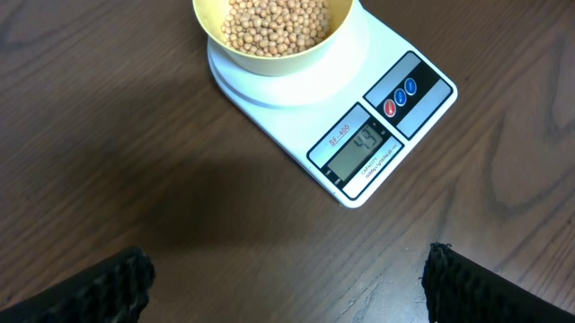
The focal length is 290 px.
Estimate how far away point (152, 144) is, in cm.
26.4
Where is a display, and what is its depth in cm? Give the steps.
Position in the image: (358, 149)
Endpoints: (346, 144), (363, 160)
Size in the image = sqrt((363 - 346)^2 + (160 - 144)^2) = 23 px
True size ≈ 2.0 cm
Distance = focal length * true size / size in the image = 290 * 2.0 / 23 = 25.2 cm
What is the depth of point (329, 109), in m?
0.251
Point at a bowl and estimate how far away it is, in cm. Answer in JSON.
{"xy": [302, 58], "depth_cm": 20.3}
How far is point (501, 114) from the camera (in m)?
0.274
